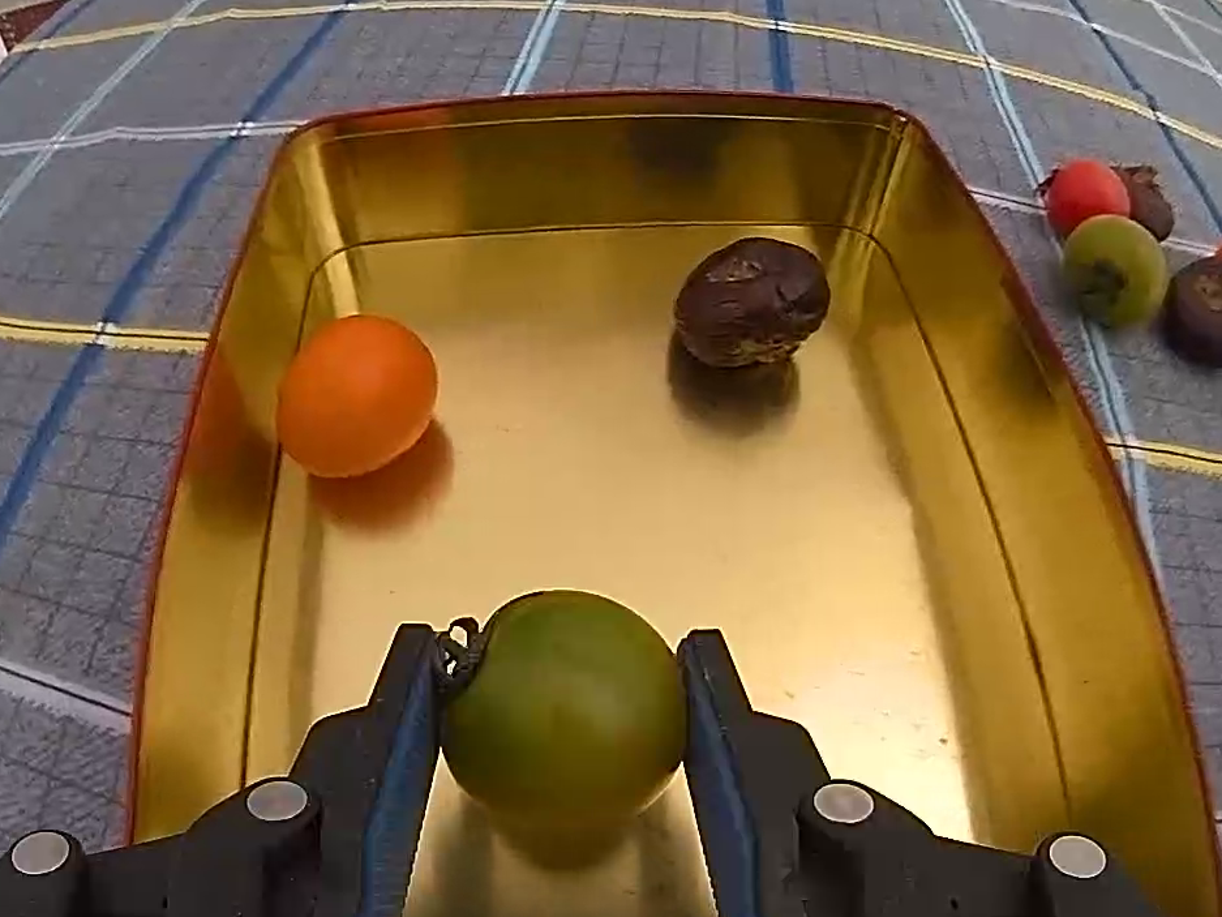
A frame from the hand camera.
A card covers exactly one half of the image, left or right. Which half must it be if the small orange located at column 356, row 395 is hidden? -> left
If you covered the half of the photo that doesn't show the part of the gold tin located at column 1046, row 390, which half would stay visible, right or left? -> right
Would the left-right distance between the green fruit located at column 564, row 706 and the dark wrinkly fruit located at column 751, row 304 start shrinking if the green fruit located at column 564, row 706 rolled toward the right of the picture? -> yes
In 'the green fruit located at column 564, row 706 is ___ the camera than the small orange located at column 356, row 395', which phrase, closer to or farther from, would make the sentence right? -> closer to
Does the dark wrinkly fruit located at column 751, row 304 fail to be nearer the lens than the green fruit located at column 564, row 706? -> yes
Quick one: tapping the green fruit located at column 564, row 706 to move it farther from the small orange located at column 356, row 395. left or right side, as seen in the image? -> left
